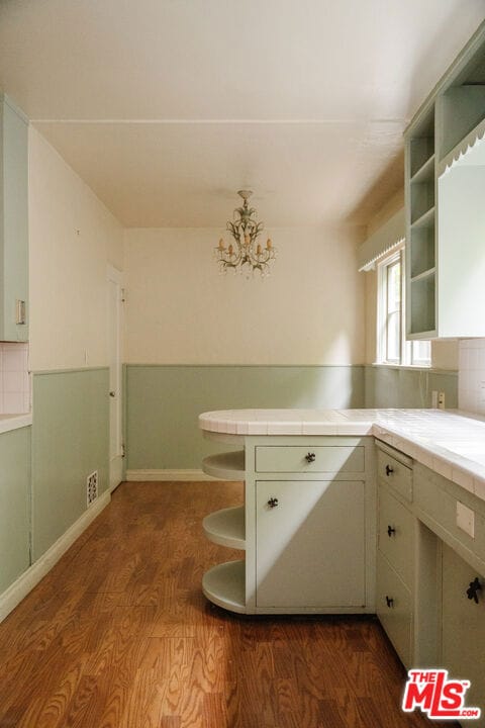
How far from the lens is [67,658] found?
6.98 feet

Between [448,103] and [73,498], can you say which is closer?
[448,103]

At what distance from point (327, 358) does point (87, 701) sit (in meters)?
3.98

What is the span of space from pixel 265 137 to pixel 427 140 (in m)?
0.92

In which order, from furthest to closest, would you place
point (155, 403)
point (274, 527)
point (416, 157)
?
point (155, 403) > point (416, 157) > point (274, 527)

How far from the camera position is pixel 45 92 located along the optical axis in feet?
8.51

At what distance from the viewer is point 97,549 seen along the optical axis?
3402 mm

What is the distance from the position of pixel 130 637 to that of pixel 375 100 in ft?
9.24

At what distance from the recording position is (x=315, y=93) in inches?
102

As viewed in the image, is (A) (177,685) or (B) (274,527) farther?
(B) (274,527)

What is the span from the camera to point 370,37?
7.06 ft

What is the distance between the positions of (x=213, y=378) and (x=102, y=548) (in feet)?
7.46

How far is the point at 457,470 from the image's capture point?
1.46 m

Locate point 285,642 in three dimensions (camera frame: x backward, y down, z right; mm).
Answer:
(-2232, 1181, 182)

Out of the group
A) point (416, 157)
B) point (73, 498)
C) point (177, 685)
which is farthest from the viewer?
point (73, 498)

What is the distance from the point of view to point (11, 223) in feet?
8.66

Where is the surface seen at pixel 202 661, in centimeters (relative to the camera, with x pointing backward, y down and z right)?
(-210, 119, -16)

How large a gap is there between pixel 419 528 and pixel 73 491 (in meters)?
2.52

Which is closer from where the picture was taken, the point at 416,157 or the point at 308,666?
the point at 308,666

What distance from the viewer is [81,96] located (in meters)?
2.63

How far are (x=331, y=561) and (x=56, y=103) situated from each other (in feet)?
8.63

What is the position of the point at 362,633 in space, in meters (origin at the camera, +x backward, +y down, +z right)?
(-2.30, 1.18, 0.52)

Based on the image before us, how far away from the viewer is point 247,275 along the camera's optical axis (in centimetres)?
528
